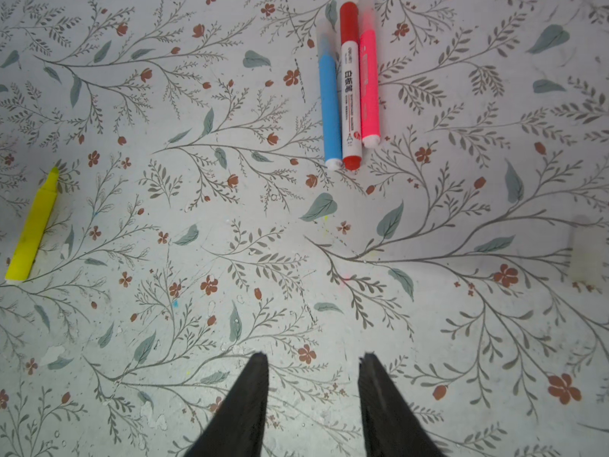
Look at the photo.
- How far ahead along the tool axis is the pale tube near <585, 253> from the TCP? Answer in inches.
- Approximately 4 inches.
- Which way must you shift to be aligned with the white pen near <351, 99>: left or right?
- Going by the photo, right.
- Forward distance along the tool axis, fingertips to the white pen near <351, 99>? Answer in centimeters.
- Something like 17 centimeters.
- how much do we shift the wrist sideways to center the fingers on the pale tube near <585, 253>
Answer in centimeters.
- About 20 centimeters right, I think.
